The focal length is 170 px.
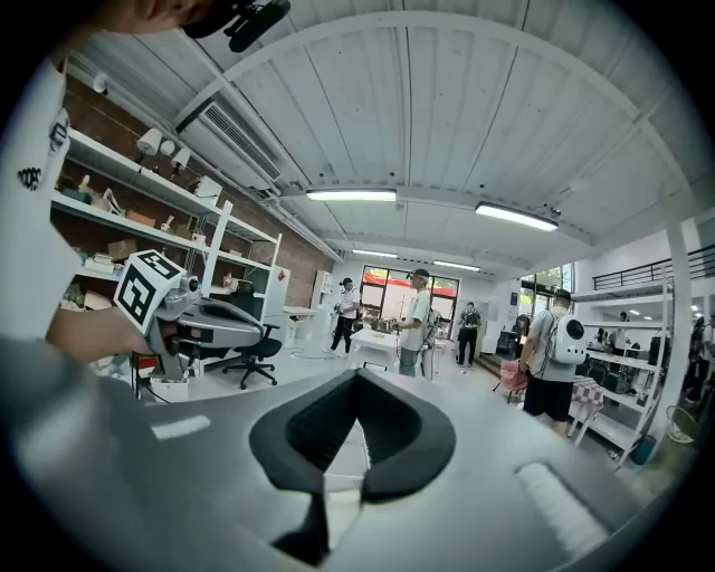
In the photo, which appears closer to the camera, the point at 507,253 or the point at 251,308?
the point at 251,308

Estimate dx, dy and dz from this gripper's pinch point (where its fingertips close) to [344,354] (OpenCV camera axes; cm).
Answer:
(-27.9, 138.9, 324.0)

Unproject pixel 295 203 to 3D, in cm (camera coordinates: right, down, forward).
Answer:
(-122.9, -159.2, 299.8)

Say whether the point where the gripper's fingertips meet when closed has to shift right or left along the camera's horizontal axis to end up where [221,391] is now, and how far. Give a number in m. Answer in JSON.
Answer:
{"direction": "left", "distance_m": 1.381}

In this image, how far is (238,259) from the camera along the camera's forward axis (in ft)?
5.763

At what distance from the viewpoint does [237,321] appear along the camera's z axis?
7.64 inches

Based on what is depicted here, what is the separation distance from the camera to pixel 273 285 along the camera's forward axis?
2465mm

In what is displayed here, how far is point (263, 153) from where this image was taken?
1504mm

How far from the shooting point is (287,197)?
8.145 feet

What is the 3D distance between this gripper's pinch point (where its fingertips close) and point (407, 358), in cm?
183.3

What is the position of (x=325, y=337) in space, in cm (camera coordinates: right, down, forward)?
(-86.0, 138.4, 427.4)

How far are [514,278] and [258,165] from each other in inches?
256.79

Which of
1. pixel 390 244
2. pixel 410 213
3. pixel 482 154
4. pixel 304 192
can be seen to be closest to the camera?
pixel 482 154

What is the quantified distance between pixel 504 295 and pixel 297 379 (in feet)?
18.750

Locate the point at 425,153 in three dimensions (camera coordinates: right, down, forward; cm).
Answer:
(70.8, -140.2, 145.9)

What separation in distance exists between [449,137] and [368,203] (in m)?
1.659

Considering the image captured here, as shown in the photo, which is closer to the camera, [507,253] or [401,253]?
[507,253]

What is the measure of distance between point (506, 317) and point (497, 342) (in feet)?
2.846

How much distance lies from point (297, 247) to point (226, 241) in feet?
5.977

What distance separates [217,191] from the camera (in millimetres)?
1338

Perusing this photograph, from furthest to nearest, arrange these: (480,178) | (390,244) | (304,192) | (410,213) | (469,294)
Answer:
(469,294) → (390,244) → (410,213) → (304,192) → (480,178)

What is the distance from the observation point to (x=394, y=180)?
1.999 m

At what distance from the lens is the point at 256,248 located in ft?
8.611

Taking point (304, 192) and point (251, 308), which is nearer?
point (251, 308)

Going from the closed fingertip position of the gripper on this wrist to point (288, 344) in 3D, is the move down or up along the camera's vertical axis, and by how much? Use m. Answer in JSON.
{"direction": "down", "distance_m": 1.131}

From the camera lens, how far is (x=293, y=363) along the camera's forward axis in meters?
2.456

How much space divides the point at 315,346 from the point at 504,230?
4.329m
